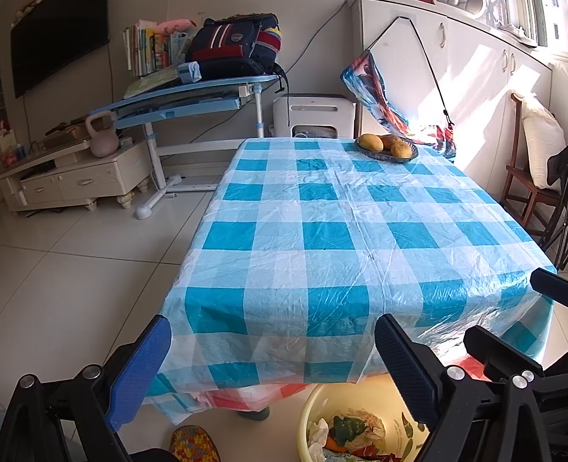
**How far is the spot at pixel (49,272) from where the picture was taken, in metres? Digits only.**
0.854

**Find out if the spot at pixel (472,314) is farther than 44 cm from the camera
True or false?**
false

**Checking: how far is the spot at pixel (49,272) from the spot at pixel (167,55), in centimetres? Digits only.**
121.2

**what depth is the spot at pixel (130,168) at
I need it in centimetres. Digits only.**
119.0

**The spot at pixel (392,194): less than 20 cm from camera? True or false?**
false

